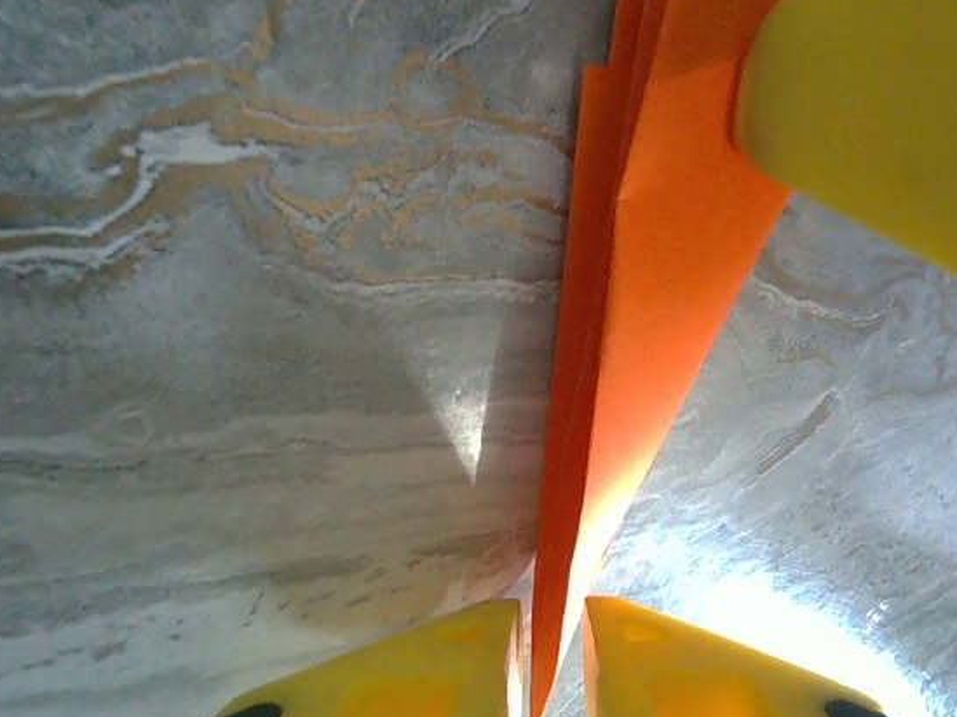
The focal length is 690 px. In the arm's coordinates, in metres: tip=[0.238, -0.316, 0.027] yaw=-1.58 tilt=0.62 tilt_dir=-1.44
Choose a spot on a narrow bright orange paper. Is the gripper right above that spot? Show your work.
Narrow bright orange paper: at (673, 211)
Going straight down, the gripper lands at: (501, 586)
Error right in the image ≈ 0.024 m
Error up in the image ≈ 0.054 m
Image right, in the arm's axes = (cos(yaw), sin(yaw)) = (cos(-1.58), sin(-1.58)) = (-0.009, -1.000)
Image up, in the arm's axes = (-sin(yaw), cos(yaw)) = (1.000, -0.009)
Move = error right × image right + error up × image up = 0.024 × (-0.009, -1.000) + 0.054 × (1.000, -0.009) = (0.054, -0.024) m
New position = tip + move = (0.238, -0.316) + (0.054, -0.024) = (0.292, -0.340) m
Distance to move = √(0.054² + (-0.024)²) = 0.059 m
Lined up (within 0.02 m)? 0.059 ≥ 0.02, so no
